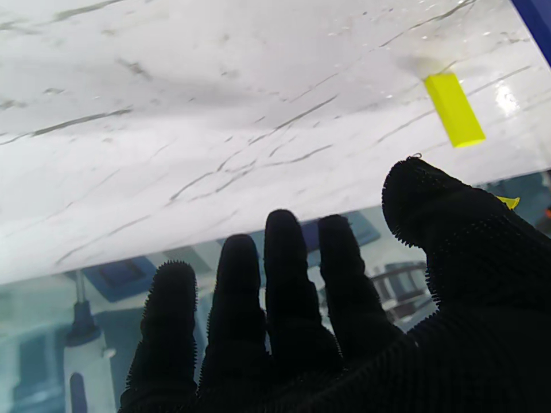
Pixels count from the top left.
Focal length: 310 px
What's the biggest dimension of the yellow domino at <447, 95>?
Options: 73 millimetres | 25 millimetres | 14 millimetres | 42 millimetres
42 millimetres
Looking at the picture, what's the actual width of the yellow domino at <447, 95>? Roughly is fine.
18 millimetres
So how far away from us is the yellow domino at <447, 95> in this picture?
Options: 79 millimetres | 37 millimetres | 17 millimetres | 169 millimetres
169 millimetres
